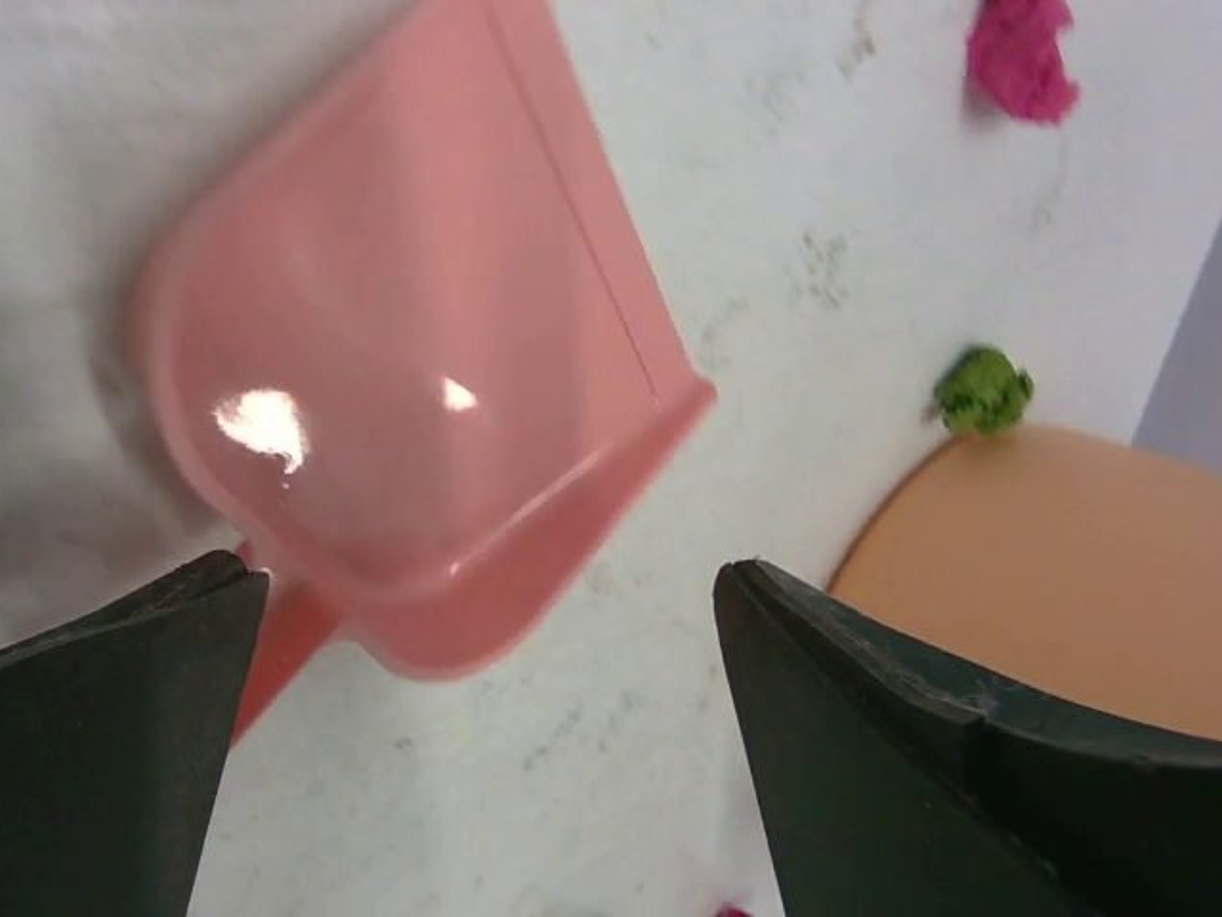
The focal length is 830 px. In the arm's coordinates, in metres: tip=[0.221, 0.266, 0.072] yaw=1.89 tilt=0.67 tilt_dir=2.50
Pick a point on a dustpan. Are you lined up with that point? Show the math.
Dustpan: pixel (430, 392)
Spot straight below the gripper: (343, 428)
Error right in the picture ≈ 0.024 m
Error up in the picture ≈ 0.003 m
Picture right, in the arm's axes = (cos(yaw), sin(yaw)) = (cos(1.89), sin(1.89)) = (-0.314, 0.949)
Picture up, in the arm's axes = (-sin(yaw), cos(yaw)) = (-0.949, -0.314)
Move = error right × picture right + error up × picture up = 0.024 × (-0.314, 0.949) + 0.003 × (-0.949, -0.314) = (-0.010, 0.022) m
Goal = tip + move = (0.221, 0.266) + (-0.010, 0.022) = (0.211, 0.288) m
Length of the move = √((-0.010)² + 0.022²) = 0.024 m
Lined up (within 0.02 m)? 0.024 ≥ 0.02, so no
